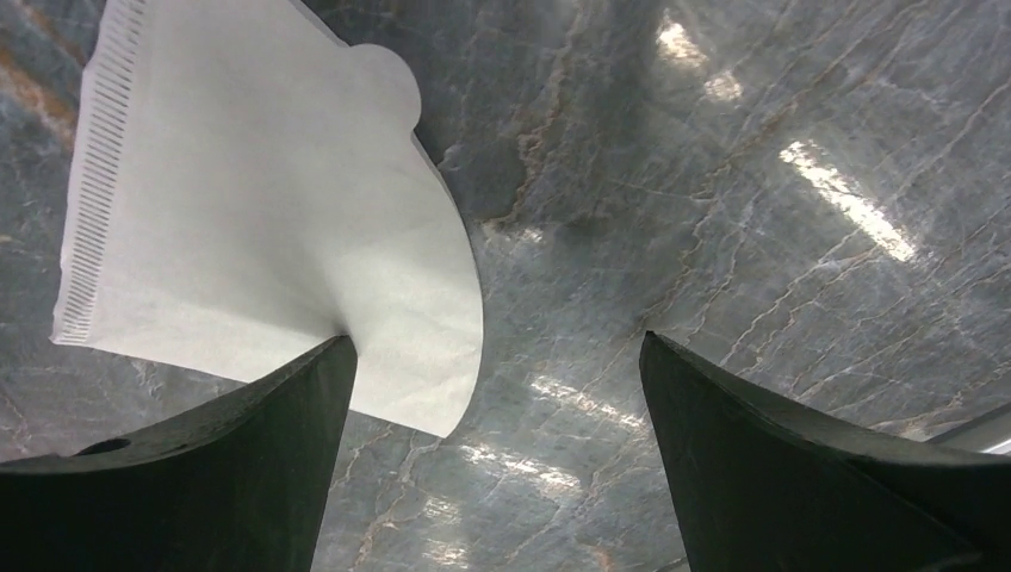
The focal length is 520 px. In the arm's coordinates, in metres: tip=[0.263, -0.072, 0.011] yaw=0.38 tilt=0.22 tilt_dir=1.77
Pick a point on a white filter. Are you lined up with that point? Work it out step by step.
White filter: pixel (262, 203)
Spot straight below the gripper: (495, 337)
Gap right in the picture ≈ -0.052 m
Gap up in the picture ≈ 0.051 m
Picture right, in the arm's axes = (cos(yaw), sin(yaw)) = (cos(0.38), sin(0.38)) = (0.929, 0.371)
Picture up, in the arm's axes = (-sin(yaw), cos(yaw)) = (-0.371, 0.929)
Move = gap right × picture right + gap up × picture up = -0.052 × (0.929, 0.371) + 0.051 × (-0.371, 0.929) = (-0.067, 0.028) m
New position = tip + move = (0.263, -0.072) + (-0.067, 0.028) = (0.196, -0.044) m
Length of the move = √((-0.067)² + 0.028²) = 0.073 m
Lined up (within 0.02 m)? 0.073 ≥ 0.02, so no
